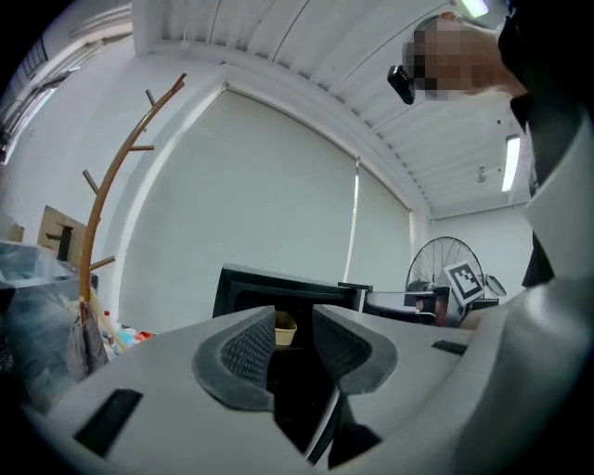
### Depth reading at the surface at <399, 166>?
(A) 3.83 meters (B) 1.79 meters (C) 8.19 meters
(B)

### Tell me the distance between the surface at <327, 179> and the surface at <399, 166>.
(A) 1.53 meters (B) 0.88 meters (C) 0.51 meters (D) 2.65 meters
(A)

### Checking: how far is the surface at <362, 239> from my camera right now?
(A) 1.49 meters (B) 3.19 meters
(A)

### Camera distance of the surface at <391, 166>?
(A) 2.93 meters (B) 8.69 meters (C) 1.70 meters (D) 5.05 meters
(C)

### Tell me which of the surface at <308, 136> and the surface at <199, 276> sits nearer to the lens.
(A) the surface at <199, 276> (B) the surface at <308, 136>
(A)

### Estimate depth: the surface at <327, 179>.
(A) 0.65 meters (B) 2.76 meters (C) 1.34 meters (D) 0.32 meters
(C)

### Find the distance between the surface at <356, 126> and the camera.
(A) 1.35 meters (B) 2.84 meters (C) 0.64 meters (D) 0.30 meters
(A)

